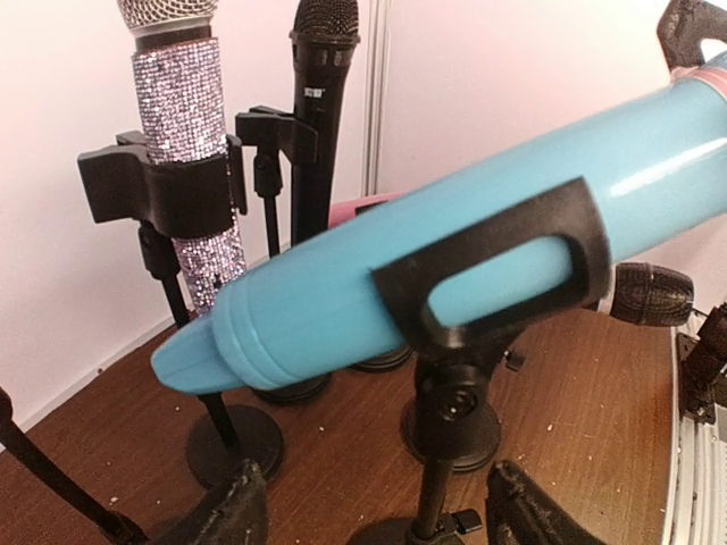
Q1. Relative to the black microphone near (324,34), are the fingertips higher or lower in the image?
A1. lower

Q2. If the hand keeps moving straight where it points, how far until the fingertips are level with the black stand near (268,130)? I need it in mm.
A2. about 236 millimeters

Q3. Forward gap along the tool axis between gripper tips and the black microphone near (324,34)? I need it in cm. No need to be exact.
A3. about 20 centimeters

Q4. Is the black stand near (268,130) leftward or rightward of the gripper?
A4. left

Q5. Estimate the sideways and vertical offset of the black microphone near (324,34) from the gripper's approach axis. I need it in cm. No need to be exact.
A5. 4 centimeters to the left; 15 centimeters up

